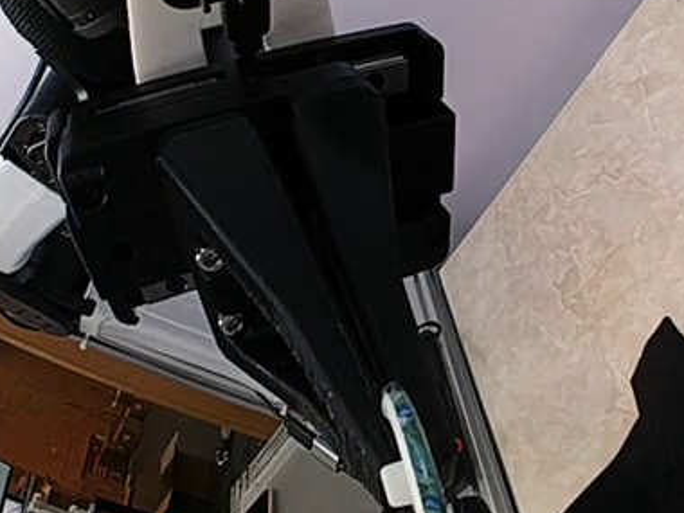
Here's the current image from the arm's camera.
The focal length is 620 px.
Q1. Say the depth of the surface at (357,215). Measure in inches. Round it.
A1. 4 in.

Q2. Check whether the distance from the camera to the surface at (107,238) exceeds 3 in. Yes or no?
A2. Yes.

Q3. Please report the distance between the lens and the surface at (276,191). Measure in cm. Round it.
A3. 11 cm.

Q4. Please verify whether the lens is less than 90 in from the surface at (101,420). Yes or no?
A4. No.

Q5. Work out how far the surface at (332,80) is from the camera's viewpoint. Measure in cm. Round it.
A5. 13 cm.

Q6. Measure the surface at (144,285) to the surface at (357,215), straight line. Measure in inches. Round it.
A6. 3 in.

